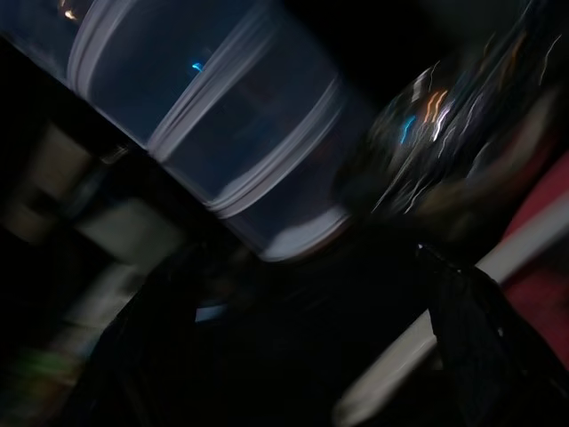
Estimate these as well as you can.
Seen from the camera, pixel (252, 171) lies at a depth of 39.7 cm.
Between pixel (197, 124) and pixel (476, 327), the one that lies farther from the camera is pixel (197, 124).
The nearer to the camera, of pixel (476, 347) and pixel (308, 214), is pixel (476, 347).
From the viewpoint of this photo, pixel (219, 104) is 36.3 cm away.
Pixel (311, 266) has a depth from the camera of 43.1 cm.
